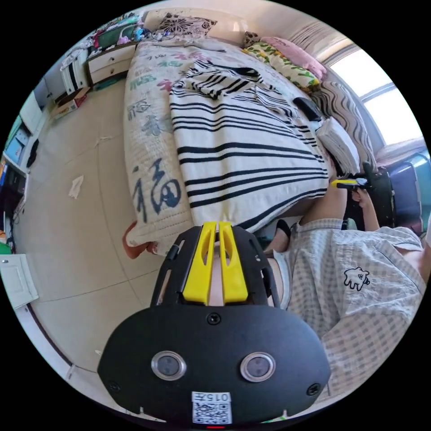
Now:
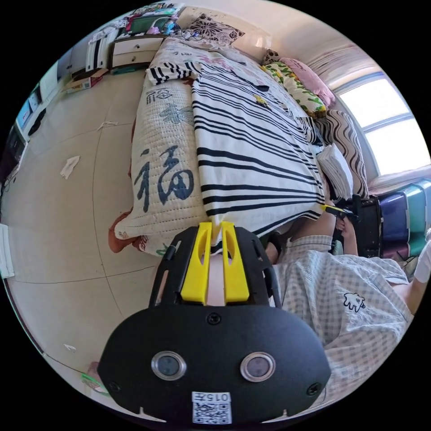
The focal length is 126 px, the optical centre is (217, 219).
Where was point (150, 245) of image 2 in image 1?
[160, 248]
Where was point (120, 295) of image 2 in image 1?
[143, 295]
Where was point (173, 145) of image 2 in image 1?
[157, 158]
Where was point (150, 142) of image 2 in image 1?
[138, 159]
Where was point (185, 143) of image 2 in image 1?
[168, 153]
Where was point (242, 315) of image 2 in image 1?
on the gripper
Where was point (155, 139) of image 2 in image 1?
[142, 155]
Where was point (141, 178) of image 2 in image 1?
[136, 193]
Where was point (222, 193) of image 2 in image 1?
[208, 195]
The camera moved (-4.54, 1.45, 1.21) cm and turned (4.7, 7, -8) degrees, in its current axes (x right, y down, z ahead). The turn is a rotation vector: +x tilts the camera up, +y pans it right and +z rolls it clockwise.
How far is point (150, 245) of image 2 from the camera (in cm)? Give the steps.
Match in image 1: (160, 248)
Lens distortion: too large to triangulate
Depth by eye ≈ 29.0 cm
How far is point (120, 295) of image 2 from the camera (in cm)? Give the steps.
Match in image 1: (143, 295)
Lens distortion: too large to triangulate
Depth by eye ≈ 52.2 cm
